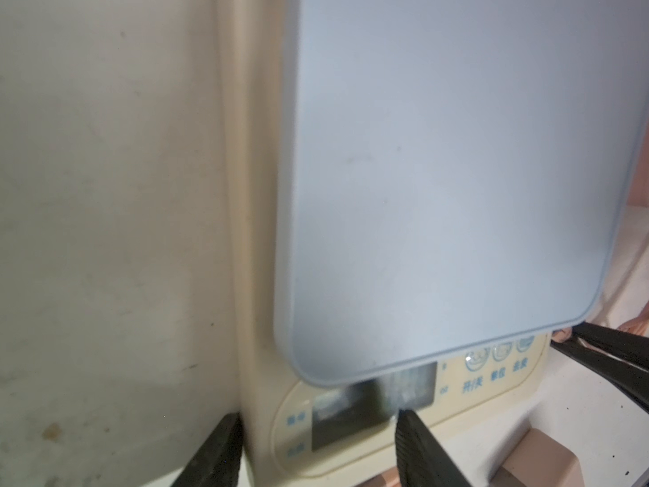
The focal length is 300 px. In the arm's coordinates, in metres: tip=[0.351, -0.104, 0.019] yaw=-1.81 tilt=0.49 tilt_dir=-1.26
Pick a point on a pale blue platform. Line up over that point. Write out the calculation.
Pale blue platform: pixel (432, 178)
Spot straight below the gripper: (322, 426)
Error right in the picture ≈ 0.017 m
Error up in the picture ≈ 0.071 m
Picture right, in the arm's axes = (cos(yaw), sin(yaw)) = (cos(-1.81), sin(-1.81)) = (-0.237, -0.972)
Picture up, in the arm's axes = (-sin(yaw), cos(yaw)) = (0.972, -0.237)
Move = error right × picture right + error up × picture up = 0.017 × (-0.237, -0.972) + 0.071 × (0.972, -0.237) = (0.065, -0.033) m
New position = tip + move = (0.351, -0.104) + (0.065, -0.033) = (0.416, -0.137) m
Distance to move = √(0.065² + (-0.033)²) = 0.073 m
Already lined up (within 0.02 m)? 0.073 ≥ 0.02, so no
